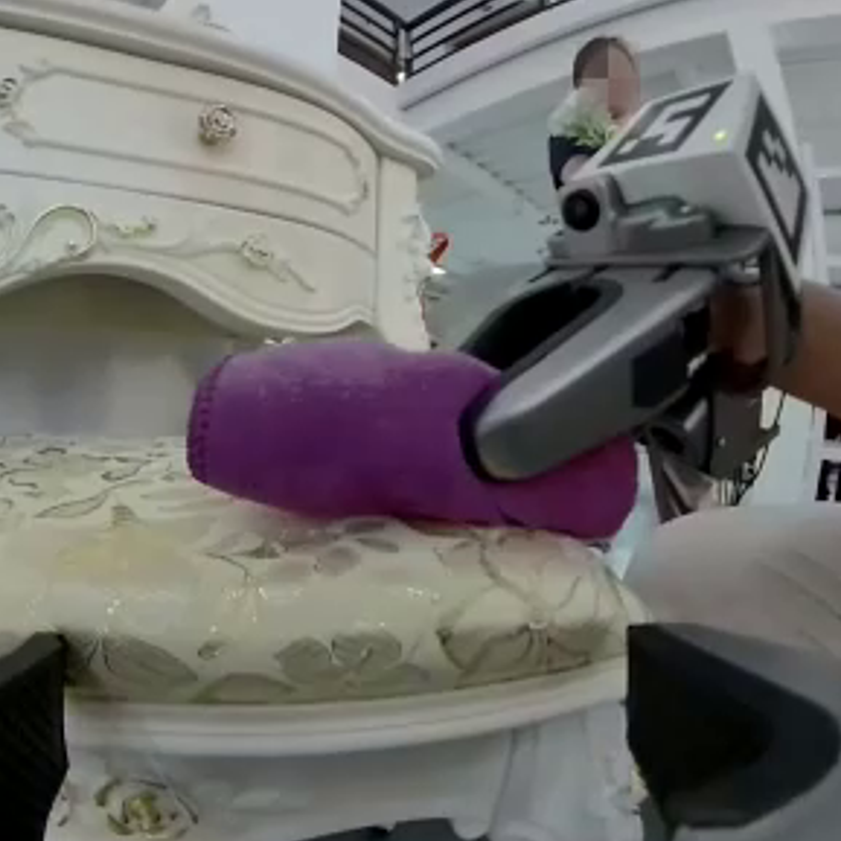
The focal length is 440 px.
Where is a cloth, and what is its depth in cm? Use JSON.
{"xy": [312, 429], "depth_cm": 10.8}
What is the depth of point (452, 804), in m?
0.101
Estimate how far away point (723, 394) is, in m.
0.147
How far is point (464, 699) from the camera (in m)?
0.090
